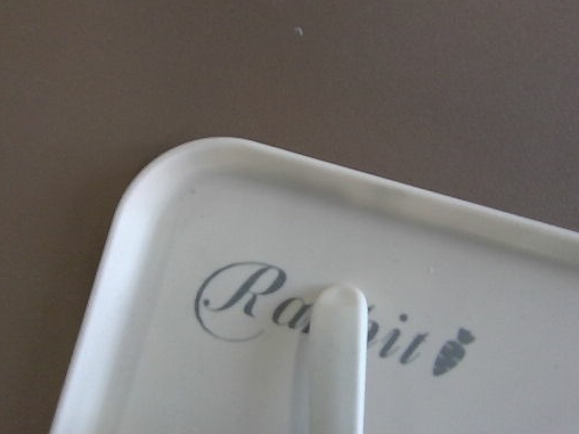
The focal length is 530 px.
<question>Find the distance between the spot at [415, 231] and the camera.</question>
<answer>Around 167 mm.</answer>
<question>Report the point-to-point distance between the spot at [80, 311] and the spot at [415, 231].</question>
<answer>My estimate is 114 mm.</answer>
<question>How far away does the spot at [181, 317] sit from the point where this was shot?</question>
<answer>Looks like 172 mm.</answer>
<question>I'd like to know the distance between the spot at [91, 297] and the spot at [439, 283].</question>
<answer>Straight line: 108 mm.</answer>
